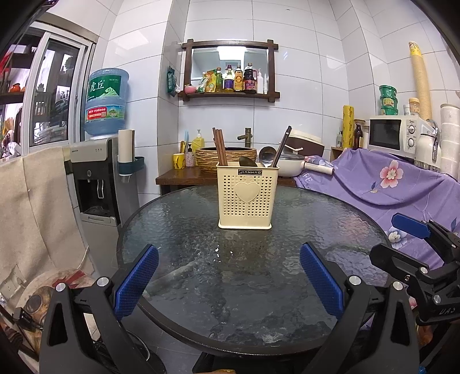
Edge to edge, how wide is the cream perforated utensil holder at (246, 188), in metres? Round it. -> 0.13m.
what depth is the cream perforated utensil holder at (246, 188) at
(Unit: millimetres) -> 398mm.
